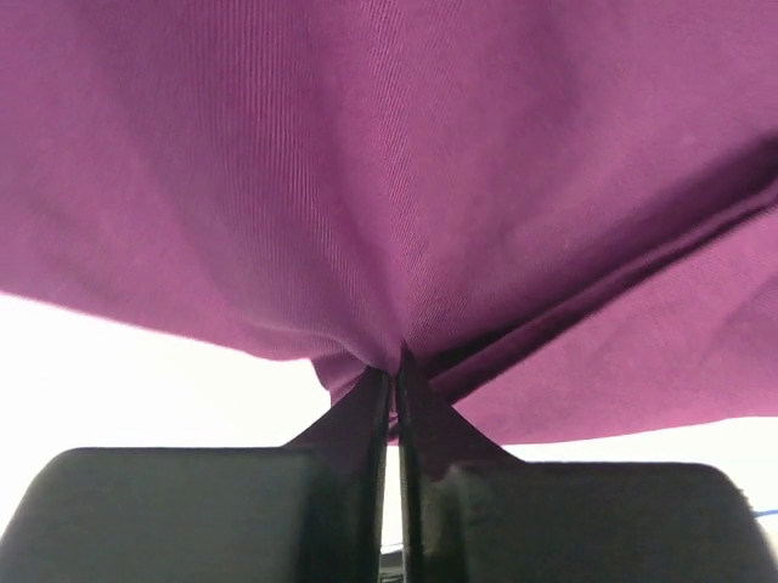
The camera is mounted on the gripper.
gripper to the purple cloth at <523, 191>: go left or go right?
Looks like right.
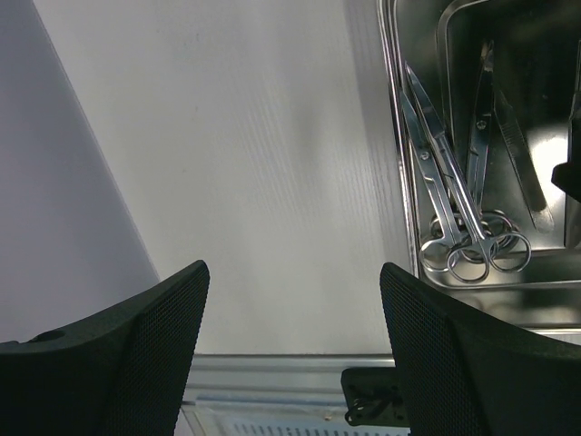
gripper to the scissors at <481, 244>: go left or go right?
Looks like right.
